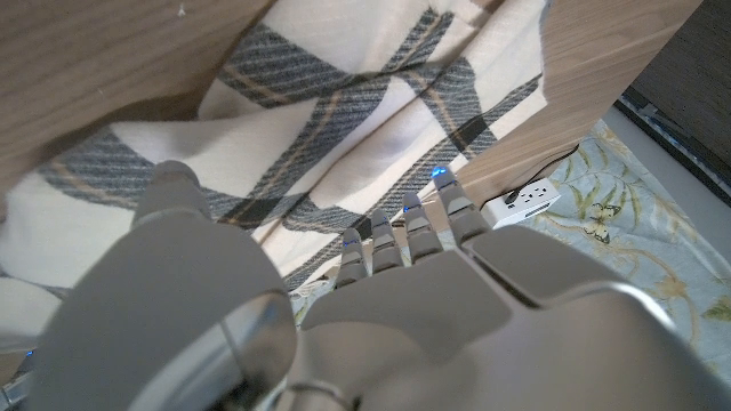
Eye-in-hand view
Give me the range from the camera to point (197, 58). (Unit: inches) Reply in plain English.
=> 5.9 inches.
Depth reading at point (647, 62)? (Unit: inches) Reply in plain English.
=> Its depth is about 12.5 inches.
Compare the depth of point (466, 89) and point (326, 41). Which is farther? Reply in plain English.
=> Point (466, 89) is farther.
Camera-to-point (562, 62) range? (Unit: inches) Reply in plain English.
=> Depth: 10.3 inches.
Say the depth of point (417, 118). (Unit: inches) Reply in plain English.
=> It's 9.3 inches away.
